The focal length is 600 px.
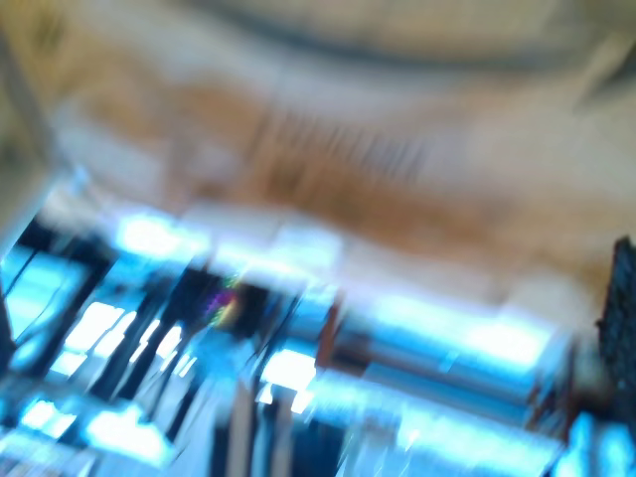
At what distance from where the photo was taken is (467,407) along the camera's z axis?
6.424 ft

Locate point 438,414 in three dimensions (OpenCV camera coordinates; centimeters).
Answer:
(39.3, 55.0, 193.9)

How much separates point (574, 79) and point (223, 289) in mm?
1372

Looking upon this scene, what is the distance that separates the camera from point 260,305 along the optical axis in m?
1.771

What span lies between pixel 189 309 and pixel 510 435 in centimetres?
106.6

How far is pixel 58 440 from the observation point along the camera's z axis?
191.0 centimetres

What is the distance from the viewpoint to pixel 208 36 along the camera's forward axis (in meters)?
0.444

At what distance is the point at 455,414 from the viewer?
1.941m

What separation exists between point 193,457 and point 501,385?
1.011m

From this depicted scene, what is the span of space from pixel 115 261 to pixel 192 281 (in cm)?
27.5

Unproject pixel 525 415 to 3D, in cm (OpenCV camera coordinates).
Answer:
(66.6, 55.1, 193.7)

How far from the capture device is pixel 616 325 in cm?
12.7

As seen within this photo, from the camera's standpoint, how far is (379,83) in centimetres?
43.3

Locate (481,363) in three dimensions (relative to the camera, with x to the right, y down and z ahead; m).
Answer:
(0.554, 0.404, 2.029)

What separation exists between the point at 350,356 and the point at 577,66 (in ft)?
5.510

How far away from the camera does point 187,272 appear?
5.511 feet

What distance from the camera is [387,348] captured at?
2.042 metres
